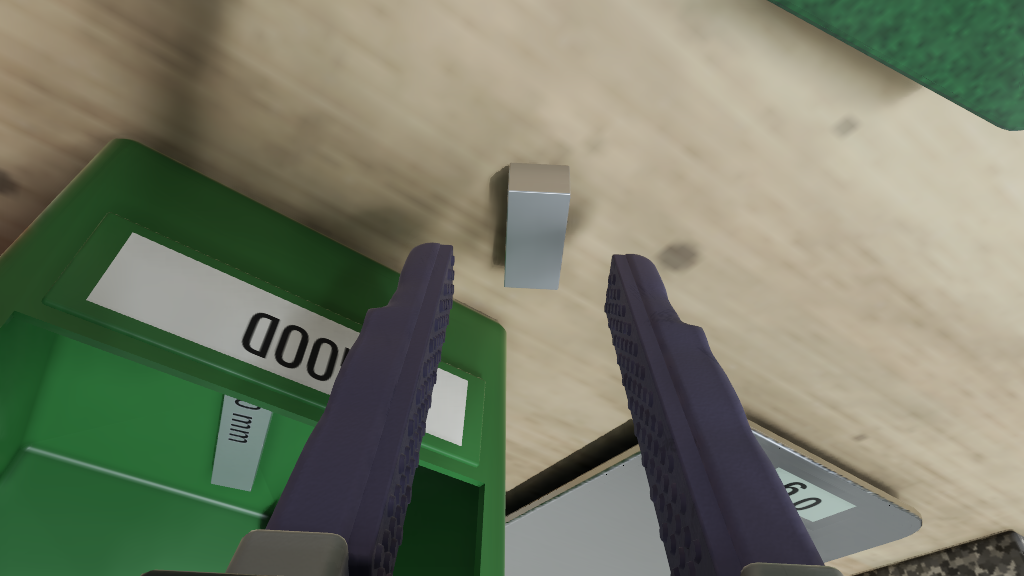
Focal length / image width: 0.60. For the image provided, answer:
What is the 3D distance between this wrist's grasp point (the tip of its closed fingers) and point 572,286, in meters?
0.058

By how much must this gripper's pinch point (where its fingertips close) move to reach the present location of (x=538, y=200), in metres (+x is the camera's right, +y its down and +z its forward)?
(0.003, -0.022, 0.010)

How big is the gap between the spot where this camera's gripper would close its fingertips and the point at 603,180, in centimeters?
4.3

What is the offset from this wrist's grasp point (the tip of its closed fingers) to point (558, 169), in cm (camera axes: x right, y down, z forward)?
(0.9, -3.2, 1.6)

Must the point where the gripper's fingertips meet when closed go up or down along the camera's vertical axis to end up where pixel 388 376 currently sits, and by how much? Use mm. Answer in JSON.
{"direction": "down", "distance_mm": 18}

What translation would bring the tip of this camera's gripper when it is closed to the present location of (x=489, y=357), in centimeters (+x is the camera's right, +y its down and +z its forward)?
(-1.3, 2.8, 5.4)

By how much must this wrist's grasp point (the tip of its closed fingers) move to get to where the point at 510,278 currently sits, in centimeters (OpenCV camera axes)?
(-0.6, 0.0, 3.4)

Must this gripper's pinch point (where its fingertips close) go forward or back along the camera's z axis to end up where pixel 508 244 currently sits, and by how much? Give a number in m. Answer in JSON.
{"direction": "forward", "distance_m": 0.023}

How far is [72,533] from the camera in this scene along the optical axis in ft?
1.008

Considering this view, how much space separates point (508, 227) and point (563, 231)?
17 millimetres

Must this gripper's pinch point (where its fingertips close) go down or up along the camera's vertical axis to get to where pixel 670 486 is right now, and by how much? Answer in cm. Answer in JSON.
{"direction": "down", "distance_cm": 3.3}

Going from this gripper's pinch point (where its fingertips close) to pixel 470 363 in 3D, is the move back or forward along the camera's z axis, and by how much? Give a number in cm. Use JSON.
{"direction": "forward", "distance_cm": 4.6}

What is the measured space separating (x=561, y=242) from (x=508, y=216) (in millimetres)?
19

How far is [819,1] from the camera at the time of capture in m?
0.119

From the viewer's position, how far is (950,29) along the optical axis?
122mm

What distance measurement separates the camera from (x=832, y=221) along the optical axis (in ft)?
0.651

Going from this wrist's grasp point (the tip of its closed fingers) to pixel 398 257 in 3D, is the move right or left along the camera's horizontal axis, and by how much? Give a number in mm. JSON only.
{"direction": "left", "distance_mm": 45}

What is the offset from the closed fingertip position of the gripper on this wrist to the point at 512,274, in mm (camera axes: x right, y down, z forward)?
(-5, -1, 33)

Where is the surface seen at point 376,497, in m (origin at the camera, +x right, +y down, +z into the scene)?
(-0.018, 0.028, 0.084)

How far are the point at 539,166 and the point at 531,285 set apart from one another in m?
0.040
